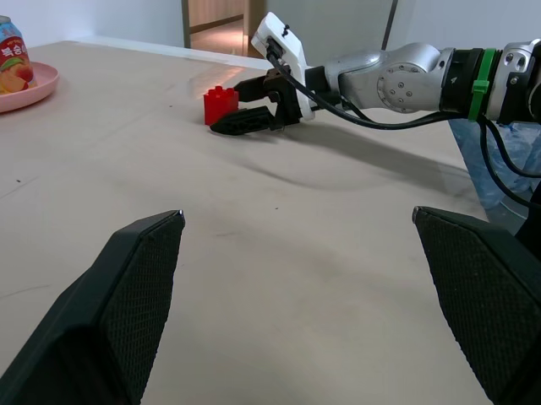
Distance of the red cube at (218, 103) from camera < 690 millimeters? Yes.
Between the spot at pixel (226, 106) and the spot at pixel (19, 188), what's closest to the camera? spot at pixel (19, 188)
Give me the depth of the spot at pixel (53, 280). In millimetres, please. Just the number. 200
